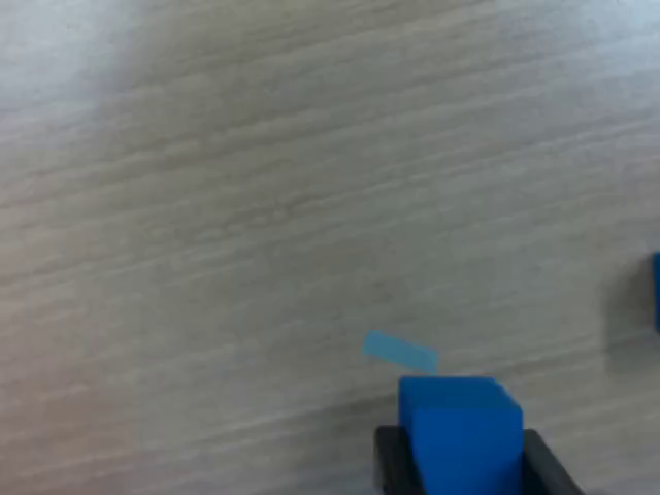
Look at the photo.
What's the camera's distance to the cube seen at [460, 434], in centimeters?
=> roughly 13.9 centimeters
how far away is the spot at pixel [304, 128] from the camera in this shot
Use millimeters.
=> roughly 179 millimeters
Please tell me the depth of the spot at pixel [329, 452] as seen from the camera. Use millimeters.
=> roughly 192 millimeters
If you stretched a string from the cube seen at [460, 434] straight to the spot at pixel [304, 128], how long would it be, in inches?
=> roughly 3.6 inches
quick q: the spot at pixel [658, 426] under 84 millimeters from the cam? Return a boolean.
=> false
